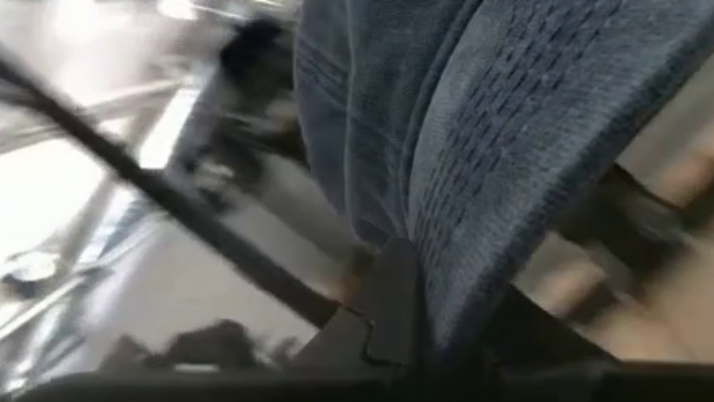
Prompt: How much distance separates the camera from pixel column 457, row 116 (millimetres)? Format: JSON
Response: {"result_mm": 98}

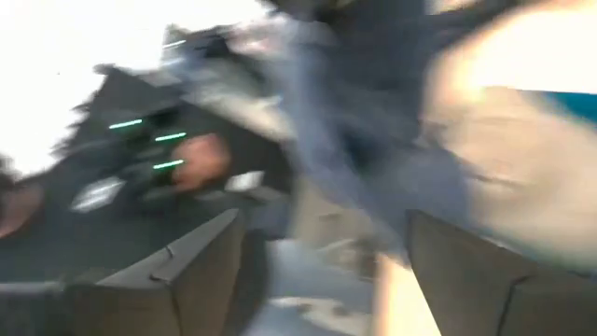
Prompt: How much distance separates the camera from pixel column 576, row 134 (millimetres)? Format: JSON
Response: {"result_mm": 287}

